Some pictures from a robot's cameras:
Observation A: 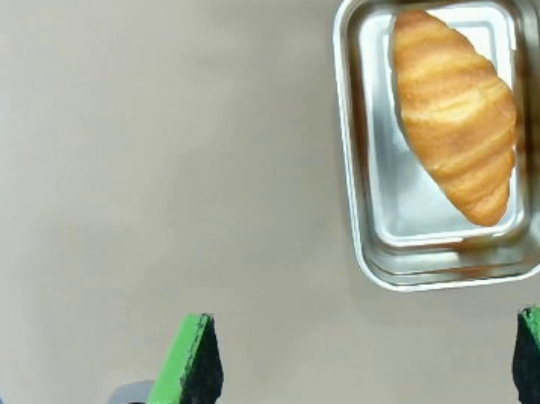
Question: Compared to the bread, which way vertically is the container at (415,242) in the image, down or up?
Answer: down

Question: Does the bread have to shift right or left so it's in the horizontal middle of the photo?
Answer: left

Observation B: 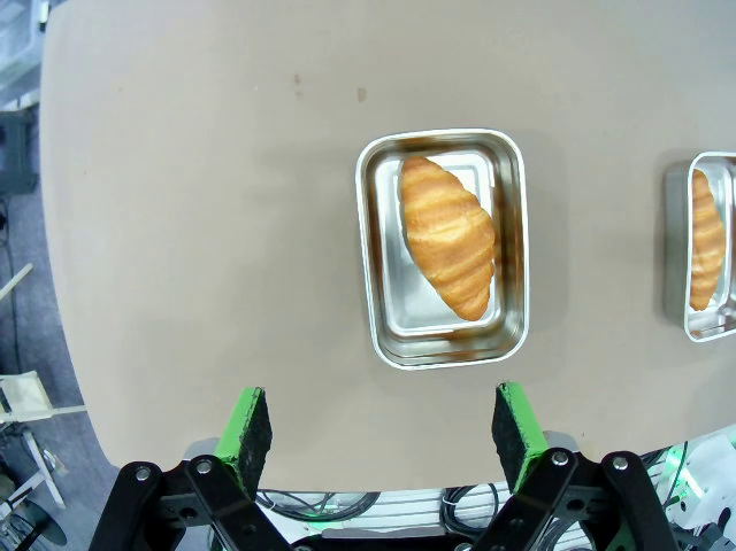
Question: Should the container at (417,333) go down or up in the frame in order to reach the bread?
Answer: up

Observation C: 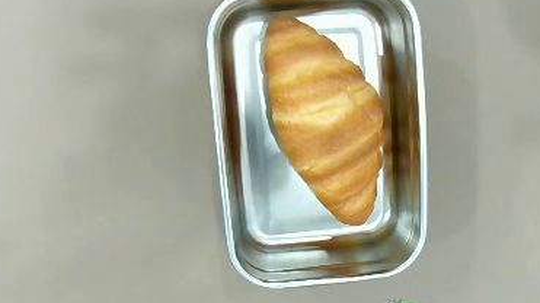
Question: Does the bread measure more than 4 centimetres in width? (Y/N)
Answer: Y

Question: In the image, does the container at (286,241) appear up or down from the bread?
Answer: down

